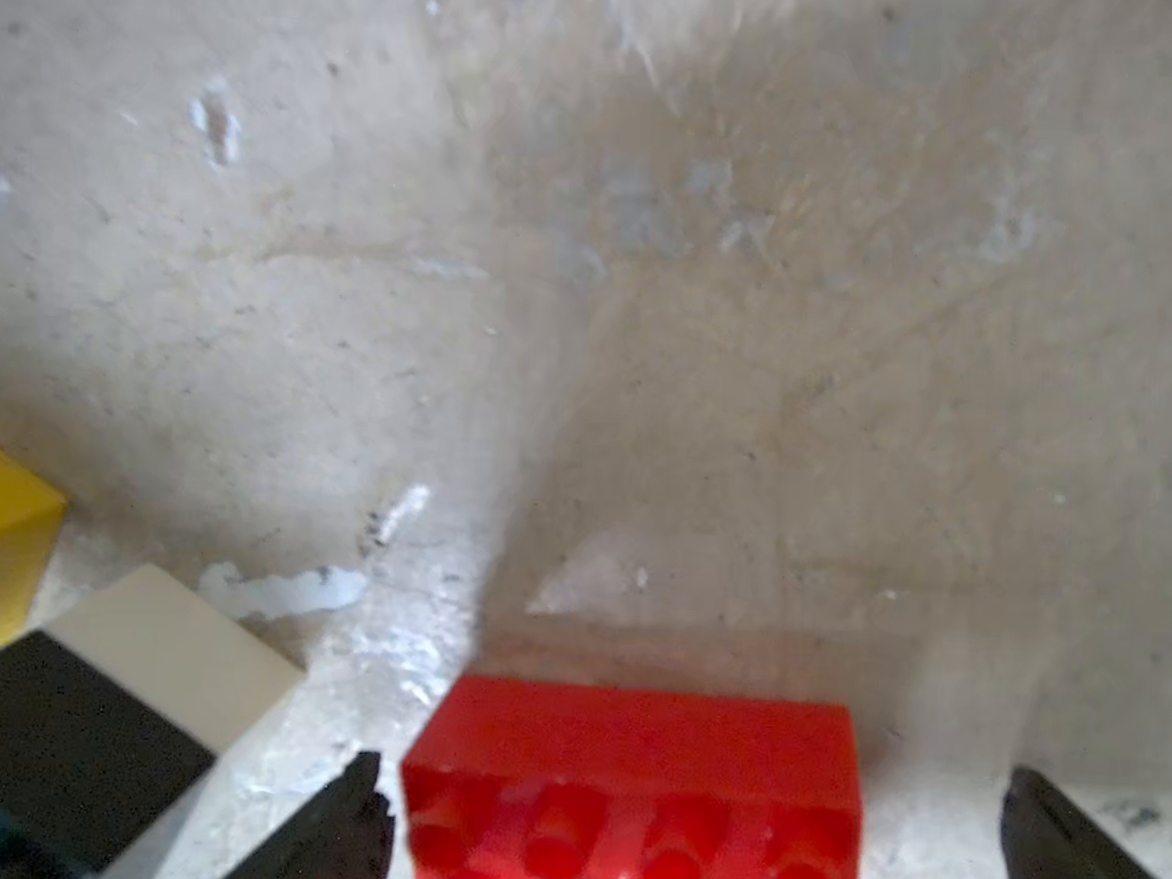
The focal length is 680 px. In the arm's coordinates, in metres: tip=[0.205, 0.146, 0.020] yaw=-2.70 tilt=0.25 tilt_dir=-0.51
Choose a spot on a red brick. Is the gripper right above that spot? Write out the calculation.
Red brick: at (637, 819)
Going straight down, the gripper lands at: (684, 813)
Offset right in the image ≈ -0.006 m
Offset up in the image ≈ 0.002 m
Image right, in the arm's axes = (cos(yaw), sin(yaw)) = (cos(-2.70), sin(-2.70)) = (-0.904, -0.427)
Image up, in the arm's axes = (-sin(yaw), cos(yaw)) = (0.427, -0.904)
Move = offset right * image right + offset up * image up = -0.006 * (-0.904, -0.427) + 0.002 * (0.427, -0.904) = (0.006, 0.001) m
New position = tip + move = (0.205, 0.146) + (0.006, 0.001) = (0.211, 0.147) m
Length of the move = sqrt(0.006^2 + 0.001^2) = 0.006 m
Lined up (within 0.02 m)? 0.006 < 0.02, so yes
